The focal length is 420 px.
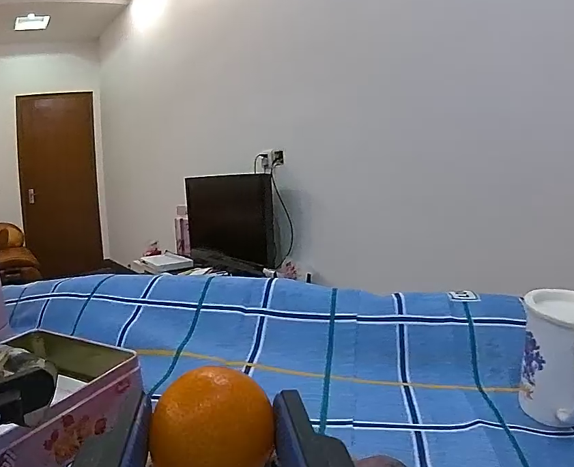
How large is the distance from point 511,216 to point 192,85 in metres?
2.09

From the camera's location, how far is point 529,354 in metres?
0.30

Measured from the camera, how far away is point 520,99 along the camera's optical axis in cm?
110.4

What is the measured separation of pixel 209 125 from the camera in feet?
8.08

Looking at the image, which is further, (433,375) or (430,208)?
(430,208)

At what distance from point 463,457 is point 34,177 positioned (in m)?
4.53

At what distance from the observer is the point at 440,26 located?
1269 mm

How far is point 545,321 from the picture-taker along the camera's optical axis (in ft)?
0.93

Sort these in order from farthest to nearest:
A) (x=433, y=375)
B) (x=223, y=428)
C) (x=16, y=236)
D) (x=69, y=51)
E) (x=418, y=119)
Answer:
(x=69, y=51)
(x=16, y=236)
(x=418, y=119)
(x=433, y=375)
(x=223, y=428)

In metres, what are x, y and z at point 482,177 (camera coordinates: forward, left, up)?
(1.248, -0.634, 0.196)

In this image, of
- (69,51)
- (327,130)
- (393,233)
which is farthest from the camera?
(69,51)

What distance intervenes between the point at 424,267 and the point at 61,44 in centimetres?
442.5

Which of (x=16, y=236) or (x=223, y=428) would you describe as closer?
(x=223, y=428)

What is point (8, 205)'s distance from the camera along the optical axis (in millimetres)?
3625

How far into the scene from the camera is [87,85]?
4.10 m

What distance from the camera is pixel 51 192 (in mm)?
3908

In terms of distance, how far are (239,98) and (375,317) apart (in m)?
1.97

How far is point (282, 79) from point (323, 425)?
1845mm

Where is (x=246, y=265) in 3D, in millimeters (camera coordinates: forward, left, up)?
(2052, 197, -156)

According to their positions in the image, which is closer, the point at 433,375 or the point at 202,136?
the point at 433,375

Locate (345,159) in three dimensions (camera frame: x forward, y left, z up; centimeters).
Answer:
(169.4, -24.4, 30.4)

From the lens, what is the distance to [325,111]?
1741mm

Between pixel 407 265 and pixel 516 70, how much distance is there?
0.80 m
